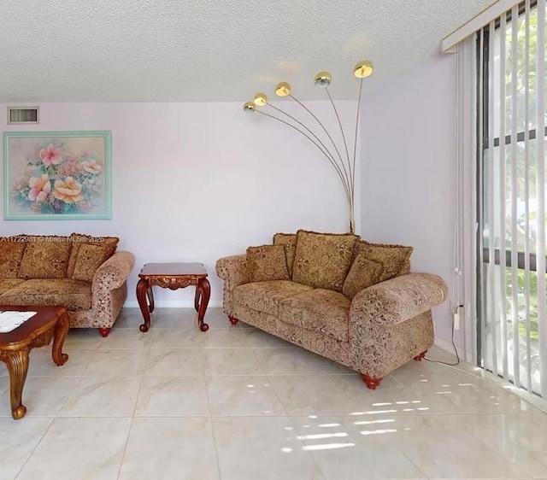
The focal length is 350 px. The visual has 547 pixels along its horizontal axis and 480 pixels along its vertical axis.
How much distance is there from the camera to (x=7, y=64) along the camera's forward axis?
9.36 feet

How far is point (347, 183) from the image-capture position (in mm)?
4004

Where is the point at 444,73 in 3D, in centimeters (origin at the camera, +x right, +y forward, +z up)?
(134, 271, 131)

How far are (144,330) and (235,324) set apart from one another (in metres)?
0.83

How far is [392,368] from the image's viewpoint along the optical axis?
2.16 m

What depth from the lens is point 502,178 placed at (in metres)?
2.17

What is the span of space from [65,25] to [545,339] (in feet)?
11.4

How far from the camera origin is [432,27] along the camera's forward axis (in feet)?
7.72

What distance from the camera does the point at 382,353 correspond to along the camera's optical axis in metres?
2.09

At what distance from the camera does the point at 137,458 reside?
1.51m

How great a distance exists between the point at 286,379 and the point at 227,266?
1277 millimetres

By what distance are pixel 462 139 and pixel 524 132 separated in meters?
0.53

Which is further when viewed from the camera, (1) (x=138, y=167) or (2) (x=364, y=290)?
(1) (x=138, y=167)

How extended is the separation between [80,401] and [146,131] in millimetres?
2917

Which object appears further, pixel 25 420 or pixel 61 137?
pixel 61 137

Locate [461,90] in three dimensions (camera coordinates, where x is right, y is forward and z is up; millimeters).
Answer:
(1376, 2543, 1100)

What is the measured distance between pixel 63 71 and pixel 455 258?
3577 mm

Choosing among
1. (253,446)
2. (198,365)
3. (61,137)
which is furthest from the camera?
(61,137)

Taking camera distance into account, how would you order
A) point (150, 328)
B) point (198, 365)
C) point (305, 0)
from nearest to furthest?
point (305, 0)
point (198, 365)
point (150, 328)

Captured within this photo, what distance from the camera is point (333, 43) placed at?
2.55 metres

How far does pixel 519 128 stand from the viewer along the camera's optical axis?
206cm

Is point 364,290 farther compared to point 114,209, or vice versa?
point 114,209

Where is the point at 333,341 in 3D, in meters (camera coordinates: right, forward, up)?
(0.40, 2.31, -0.67)
